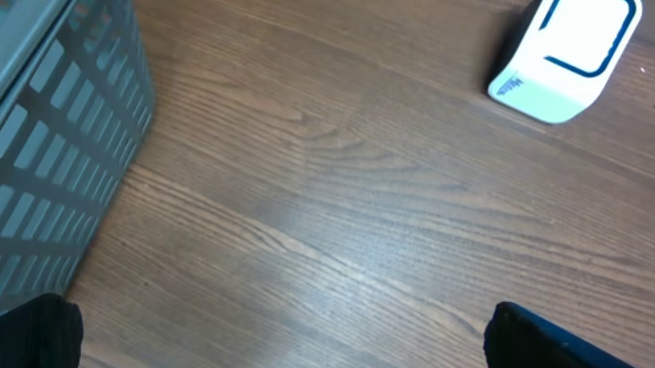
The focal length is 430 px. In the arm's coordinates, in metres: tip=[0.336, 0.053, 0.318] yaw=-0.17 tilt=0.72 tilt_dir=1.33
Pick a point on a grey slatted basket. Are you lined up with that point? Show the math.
Grey slatted basket: pixel (5, 95)
Spot straight below the gripper: (254, 293)
Gap right in the picture ≈ -0.099 m
Gap up in the picture ≈ 0.075 m
Picture right, in the arm's axes = (cos(yaw), sin(yaw)) = (cos(-0.17), sin(-0.17)) = (0.986, -0.169)
Picture up, in the arm's axes = (-sin(yaw), cos(yaw)) = (0.169, 0.986)
Move = gap right * picture right + gap up * picture up = -0.099 * (0.986, -0.169) + 0.075 * (0.169, 0.986) = (-0.085, 0.091) m
New position = tip + move = (0.336, 0.053) + (-0.085, 0.091) = (0.251, 0.144) m
Distance to move = sqrt((-0.085)^2 + 0.091^2) = 0.125 m
Lined up (within 0.02 m)? 0.125 >= 0.02, so no
